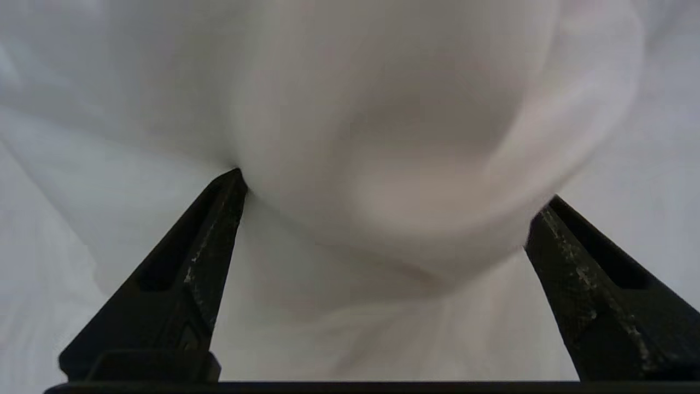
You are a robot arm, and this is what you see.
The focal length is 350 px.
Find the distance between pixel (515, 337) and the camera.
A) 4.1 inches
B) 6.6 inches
B)
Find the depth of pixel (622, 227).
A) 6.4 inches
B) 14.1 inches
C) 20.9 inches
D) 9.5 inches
A)
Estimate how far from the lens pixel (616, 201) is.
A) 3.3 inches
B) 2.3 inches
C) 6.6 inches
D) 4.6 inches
C)
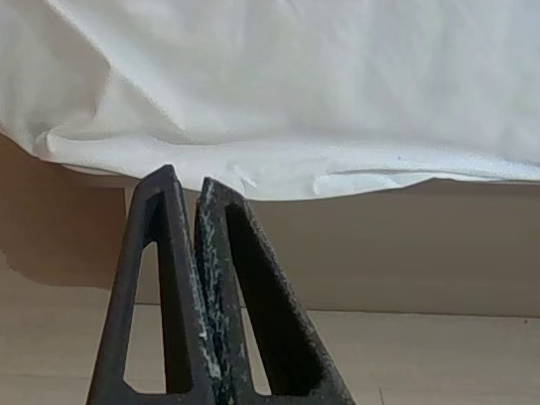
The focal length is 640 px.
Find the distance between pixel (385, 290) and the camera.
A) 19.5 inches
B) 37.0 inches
B)
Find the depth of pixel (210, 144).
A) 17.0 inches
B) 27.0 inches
B)
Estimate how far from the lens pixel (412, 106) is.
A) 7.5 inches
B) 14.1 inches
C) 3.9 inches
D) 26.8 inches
D)
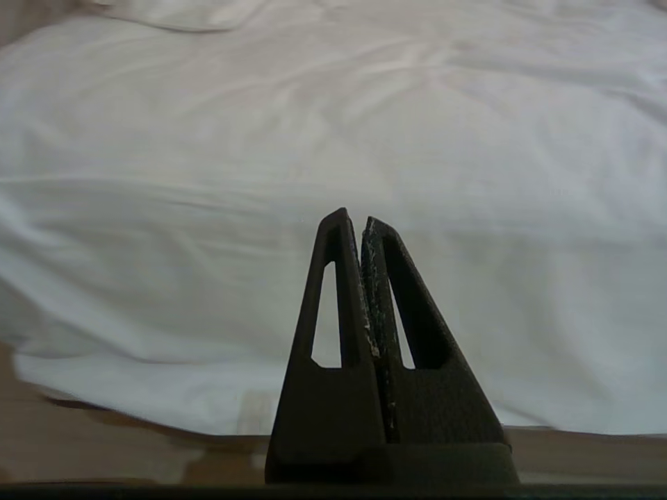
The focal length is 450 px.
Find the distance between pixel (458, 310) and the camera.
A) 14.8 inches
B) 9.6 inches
A)
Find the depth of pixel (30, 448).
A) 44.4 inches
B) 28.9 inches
B)
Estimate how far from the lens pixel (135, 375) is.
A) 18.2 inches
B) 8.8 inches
A)
